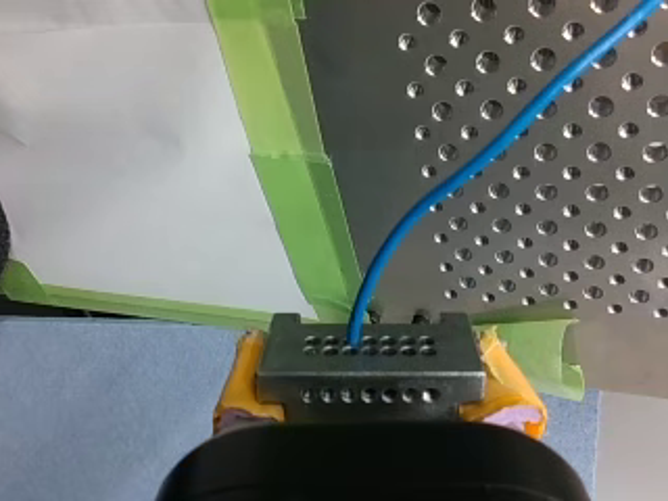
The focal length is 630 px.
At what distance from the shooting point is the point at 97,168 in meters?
0.374

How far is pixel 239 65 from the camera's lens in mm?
280

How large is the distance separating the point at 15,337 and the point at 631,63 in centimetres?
49.1

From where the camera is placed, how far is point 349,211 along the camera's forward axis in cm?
31.8

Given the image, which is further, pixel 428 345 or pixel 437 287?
pixel 437 287

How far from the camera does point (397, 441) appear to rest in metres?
0.084

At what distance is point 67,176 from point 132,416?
0.747ft

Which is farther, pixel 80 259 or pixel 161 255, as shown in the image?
pixel 80 259

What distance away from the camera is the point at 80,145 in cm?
36.6

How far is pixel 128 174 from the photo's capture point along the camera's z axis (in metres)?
0.365

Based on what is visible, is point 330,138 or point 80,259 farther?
point 80,259

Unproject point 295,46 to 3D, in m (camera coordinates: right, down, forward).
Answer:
(-0.016, -0.084, 0.263)

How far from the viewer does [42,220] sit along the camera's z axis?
0.439m

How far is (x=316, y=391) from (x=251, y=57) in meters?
0.197

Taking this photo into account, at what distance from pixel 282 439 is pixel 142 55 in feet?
0.844

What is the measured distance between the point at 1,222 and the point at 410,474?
0.454 m

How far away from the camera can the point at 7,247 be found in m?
0.471

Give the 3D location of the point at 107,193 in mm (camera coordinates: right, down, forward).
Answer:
(-136, -34, 386)

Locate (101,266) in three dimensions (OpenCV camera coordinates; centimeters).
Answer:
(-16.4, 1.1, 45.0)

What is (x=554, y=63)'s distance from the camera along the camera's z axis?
23.0cm

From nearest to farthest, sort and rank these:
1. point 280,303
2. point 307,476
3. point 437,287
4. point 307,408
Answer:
point 307,476 → point 307,408 → point 437,287 → point 280,303

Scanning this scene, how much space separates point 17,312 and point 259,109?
339 mm

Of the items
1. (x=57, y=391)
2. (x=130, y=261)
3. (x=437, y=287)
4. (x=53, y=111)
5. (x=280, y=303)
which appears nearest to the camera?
(x=437, y=287)
